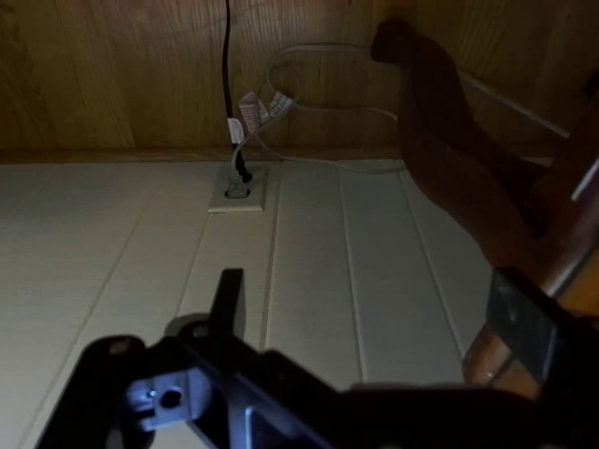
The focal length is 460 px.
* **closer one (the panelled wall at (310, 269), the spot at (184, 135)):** panelled wall at (310, 269)
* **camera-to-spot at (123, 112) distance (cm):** 63.7
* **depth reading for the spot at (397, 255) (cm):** 48.5
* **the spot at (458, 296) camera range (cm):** 43.7
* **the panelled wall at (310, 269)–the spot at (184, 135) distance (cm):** 31.0
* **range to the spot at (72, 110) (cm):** 63.8
